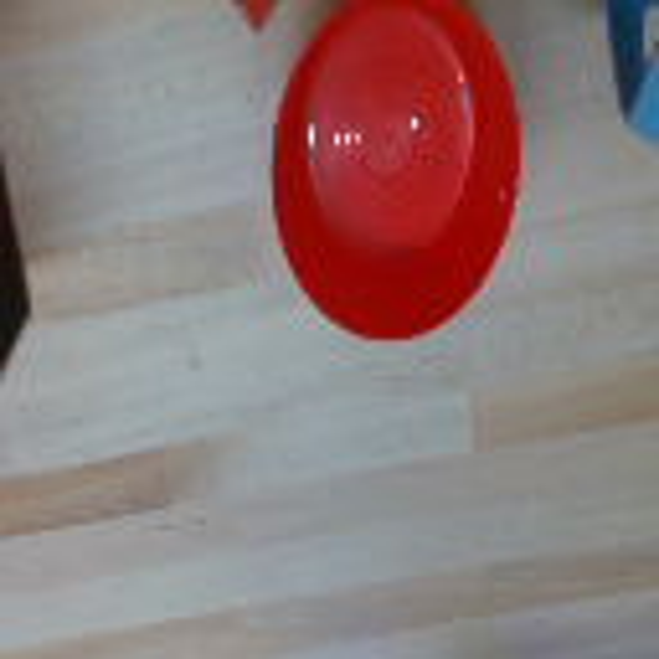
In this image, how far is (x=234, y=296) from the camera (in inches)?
15.82

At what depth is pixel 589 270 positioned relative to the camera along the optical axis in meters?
0.389

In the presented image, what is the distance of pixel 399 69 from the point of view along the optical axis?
1.207 ft

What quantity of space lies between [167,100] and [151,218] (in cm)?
5.5

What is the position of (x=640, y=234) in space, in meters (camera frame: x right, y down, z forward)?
(0.185, -0.042, 0.382)

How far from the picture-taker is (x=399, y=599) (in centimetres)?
46.9

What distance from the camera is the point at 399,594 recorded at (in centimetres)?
46.7

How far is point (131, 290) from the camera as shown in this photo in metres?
0.403

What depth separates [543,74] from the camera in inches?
13.98

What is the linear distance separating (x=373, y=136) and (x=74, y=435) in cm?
24.9

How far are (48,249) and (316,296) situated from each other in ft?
0.560

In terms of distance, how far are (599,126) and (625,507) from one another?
20.2cm

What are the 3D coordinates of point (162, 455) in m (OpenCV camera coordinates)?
(-0.115, 0.066, 0.437)

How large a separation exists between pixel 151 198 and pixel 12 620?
27.7cm

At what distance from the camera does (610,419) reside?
0.422 m

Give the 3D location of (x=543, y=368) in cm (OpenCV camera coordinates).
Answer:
(13.6, 1.9, 41.0)

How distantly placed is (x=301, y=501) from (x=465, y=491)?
0.114 meters

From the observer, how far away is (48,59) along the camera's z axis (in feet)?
1.187
